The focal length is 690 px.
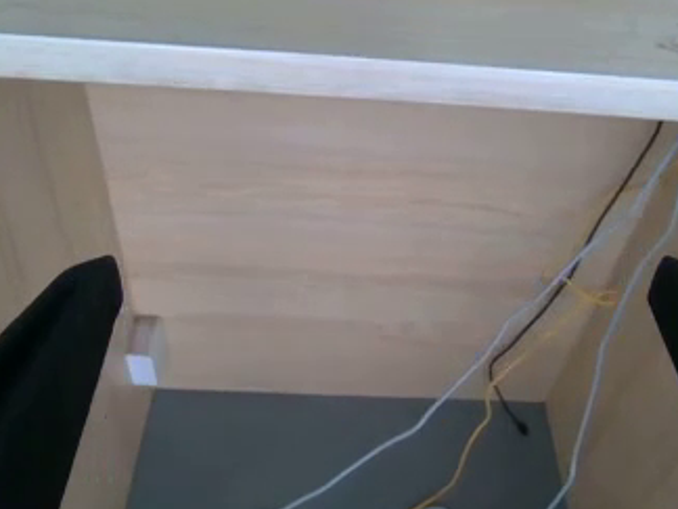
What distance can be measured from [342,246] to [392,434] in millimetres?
412

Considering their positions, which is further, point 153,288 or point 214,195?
point 153,288

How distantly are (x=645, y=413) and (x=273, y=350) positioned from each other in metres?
0.605

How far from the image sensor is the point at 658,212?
3.053 ft

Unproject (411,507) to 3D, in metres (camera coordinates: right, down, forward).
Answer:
(0.125, 0.434, 1.158)

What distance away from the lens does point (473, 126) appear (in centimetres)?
89.5

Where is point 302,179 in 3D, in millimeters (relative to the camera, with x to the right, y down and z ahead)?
(-48, -101, 954)

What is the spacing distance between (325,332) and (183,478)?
0.355m

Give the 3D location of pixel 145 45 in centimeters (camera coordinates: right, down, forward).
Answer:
(-6.0, -6.5, 22.2)

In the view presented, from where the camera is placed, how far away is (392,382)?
127.1 cm

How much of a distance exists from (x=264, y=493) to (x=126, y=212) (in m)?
0.529

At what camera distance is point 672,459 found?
0.869 m

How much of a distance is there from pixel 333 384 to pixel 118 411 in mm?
396

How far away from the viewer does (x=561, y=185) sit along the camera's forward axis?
0.956 metres

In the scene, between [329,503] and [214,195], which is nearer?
[214,195]

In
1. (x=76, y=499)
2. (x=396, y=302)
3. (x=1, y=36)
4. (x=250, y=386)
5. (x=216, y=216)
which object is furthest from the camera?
(x=250, y=386)

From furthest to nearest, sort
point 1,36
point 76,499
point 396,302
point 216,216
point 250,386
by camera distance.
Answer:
point 250,386 → point 396,302 → point 216,216 → point 76,499 → point 1,36

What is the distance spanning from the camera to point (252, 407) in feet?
4.194

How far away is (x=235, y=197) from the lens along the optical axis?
0.974 m

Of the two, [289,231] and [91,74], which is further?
[289,231]

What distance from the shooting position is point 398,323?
1.160m

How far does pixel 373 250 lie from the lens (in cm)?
104.4

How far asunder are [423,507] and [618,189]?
60.7 cm
